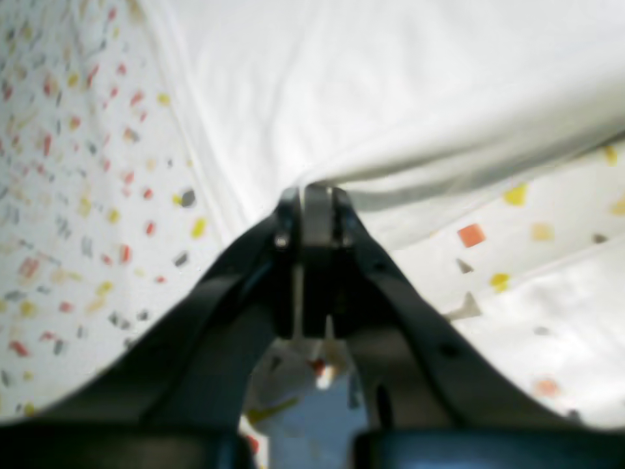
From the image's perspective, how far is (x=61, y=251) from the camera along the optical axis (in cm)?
26.2

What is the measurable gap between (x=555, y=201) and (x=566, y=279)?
0.107 feet

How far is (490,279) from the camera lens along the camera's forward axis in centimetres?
15.1

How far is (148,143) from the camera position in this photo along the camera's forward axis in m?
0.25

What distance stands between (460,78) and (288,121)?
96mm

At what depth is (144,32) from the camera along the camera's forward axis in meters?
0.29

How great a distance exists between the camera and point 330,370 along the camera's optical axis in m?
0.17

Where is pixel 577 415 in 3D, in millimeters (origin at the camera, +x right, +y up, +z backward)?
(97, -67, -128)

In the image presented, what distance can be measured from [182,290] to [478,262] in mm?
161

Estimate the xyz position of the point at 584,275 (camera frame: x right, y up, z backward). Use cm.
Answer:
(10.7, -1.6, -13.9)

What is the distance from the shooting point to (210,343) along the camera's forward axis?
0.07 metres

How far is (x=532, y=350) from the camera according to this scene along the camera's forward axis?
139 millimetres

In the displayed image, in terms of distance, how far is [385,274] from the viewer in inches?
3.25

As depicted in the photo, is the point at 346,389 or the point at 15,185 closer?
the point at 346,389

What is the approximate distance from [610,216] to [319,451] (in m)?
0.16

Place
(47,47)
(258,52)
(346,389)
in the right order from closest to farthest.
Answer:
(346,389) < (258,52) < (47,47)

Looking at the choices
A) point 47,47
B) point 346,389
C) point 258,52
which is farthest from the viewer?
point 47,47

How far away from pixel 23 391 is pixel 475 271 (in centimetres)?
30.1

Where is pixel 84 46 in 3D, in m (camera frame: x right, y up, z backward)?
(-0.204, 0.169, -0.316)

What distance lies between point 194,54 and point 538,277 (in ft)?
0.85

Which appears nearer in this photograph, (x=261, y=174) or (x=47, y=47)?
(x=261, y=174)

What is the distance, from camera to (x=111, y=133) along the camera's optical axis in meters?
0.27
